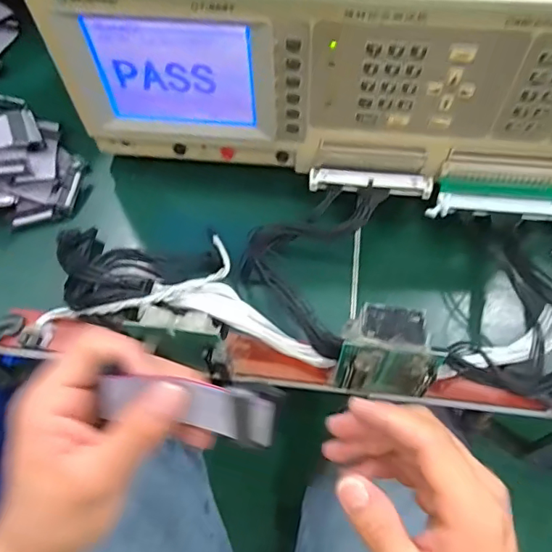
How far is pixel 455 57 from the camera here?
1.121ft

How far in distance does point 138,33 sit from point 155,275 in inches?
7.02

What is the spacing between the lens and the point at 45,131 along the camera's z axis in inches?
18.92

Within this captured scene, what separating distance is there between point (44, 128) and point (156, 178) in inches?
4.43

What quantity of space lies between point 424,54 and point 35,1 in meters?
0.26

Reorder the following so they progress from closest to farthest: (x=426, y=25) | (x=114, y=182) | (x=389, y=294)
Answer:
(x=426, y=25) → (x=389, y=294) → (x=114, y=182)

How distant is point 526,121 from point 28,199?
1.391ft

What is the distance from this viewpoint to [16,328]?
1.291 ft

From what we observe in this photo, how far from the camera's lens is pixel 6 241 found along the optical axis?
45.1 centimetres

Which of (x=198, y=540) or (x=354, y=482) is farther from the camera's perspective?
(x=198, y=540)

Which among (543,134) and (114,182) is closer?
(543,134)

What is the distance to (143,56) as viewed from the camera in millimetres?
379

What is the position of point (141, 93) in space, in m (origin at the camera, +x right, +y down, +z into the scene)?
(-0.109, -0.147, 0.409)

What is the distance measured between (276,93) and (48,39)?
0.552 feet

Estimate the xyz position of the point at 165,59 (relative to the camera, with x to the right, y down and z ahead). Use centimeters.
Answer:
(-8.2, -16.2, 37.9)

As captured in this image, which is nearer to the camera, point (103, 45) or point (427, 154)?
point (103, 45)

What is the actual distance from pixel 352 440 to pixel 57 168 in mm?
349

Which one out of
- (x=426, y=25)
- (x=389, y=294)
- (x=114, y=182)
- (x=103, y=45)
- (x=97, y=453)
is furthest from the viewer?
(x=114, y=182)

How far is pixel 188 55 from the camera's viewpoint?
37.5 cm

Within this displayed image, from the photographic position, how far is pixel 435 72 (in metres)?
0.35

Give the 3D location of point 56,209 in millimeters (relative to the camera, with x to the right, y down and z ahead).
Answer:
(-195, -59, 451)

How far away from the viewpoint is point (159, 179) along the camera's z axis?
487mm

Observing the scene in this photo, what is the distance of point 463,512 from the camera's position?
0.24m
